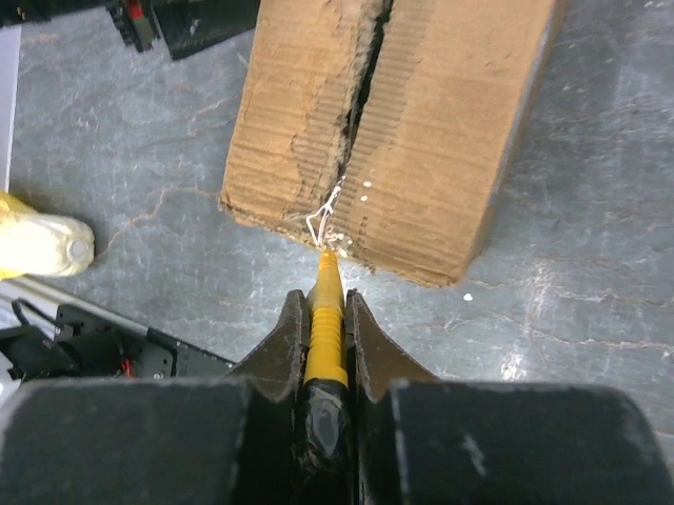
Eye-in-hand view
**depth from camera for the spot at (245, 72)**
roughly 43cm

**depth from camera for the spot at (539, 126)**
roughly 34cm

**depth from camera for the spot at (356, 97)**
roughly 22cm

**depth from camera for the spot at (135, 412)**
roughly 3cm

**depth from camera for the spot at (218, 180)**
roughly 46cm

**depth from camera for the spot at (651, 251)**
roughly 32cm

